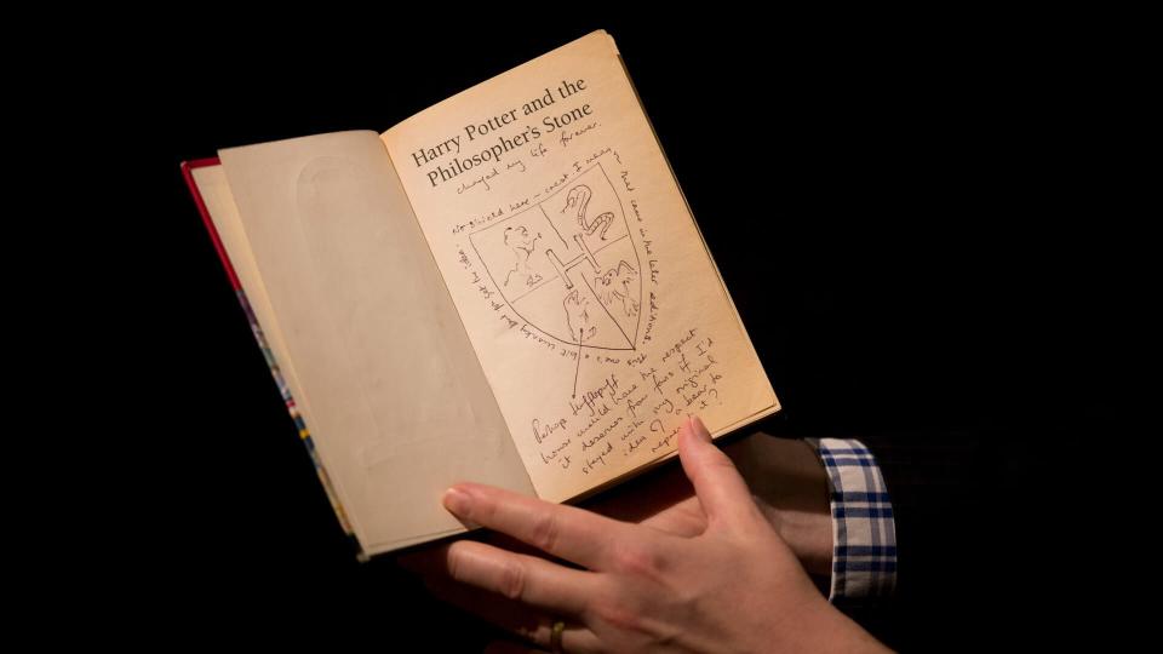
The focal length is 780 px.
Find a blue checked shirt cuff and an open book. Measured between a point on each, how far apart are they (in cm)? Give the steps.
Blue checked shirt cuff: at (858, 522), depth ≈ 43.8 cm
Open book: at (483, 293), depth ≈ 35.0 cm
Difference in the image plane ≈ 23.4 cm
Depth difference = 43.8 − 35.0 = 8.8 cm
Distance = √(difference in the image plane² + depth difference²) = √(23.4² + 8.8²) = 25.0 cm
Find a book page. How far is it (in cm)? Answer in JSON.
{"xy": [578, 268], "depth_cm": 35.2}
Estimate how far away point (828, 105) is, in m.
0.554
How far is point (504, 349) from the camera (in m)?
0.347
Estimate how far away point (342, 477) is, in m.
0.305
